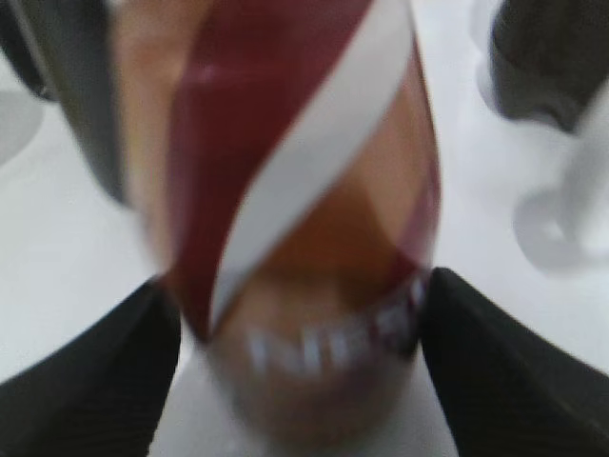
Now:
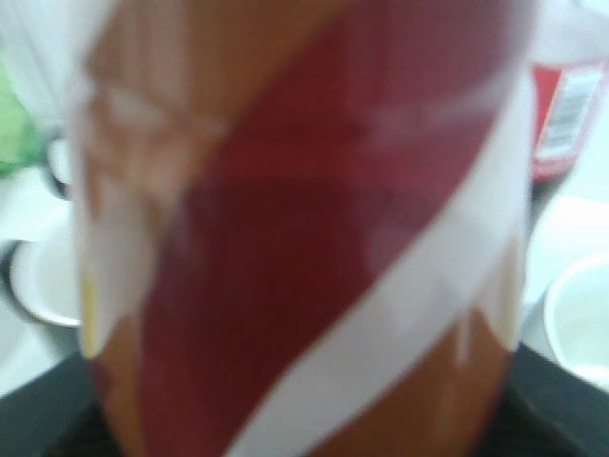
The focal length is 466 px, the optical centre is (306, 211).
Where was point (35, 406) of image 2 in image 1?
on the gripper
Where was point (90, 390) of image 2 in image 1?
on the gripper
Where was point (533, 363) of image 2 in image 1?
on the gripper
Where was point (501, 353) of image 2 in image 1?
on the gripper
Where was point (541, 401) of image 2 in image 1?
on the gripper
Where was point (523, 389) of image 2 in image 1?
on the gripper
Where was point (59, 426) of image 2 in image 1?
on the gripper
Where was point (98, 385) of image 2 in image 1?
on the gripper
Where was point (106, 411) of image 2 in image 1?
on the gripper
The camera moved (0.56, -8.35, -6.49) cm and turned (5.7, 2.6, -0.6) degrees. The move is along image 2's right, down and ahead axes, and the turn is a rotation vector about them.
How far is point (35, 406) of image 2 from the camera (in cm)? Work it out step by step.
In image 1: it moves with the camera, so can't triangulate
Estimated depth ≈ 6.7 cm
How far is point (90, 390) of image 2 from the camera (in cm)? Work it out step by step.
In image 1: it moves with the camera, so can't triangulate
Estimated depth ≈ 7.1 cm
